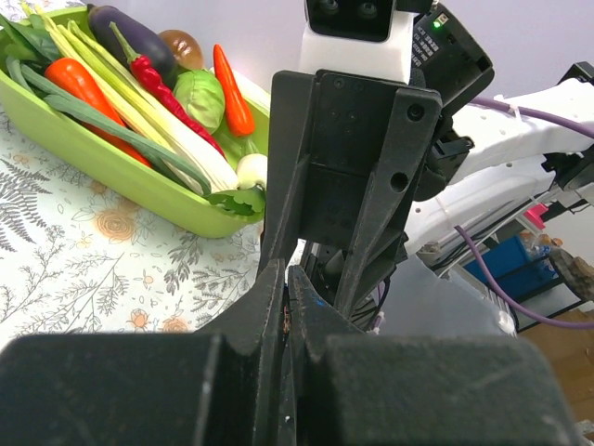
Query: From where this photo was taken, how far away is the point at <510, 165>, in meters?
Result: 0.434 m.
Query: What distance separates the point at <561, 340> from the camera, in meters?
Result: 1.879 m.
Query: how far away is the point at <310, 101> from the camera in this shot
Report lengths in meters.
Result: 0.179 m.
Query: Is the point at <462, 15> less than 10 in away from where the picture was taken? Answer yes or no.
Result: No.
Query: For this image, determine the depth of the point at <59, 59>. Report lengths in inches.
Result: 15.4 in.
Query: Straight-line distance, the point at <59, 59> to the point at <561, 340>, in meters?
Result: 2.366 m.
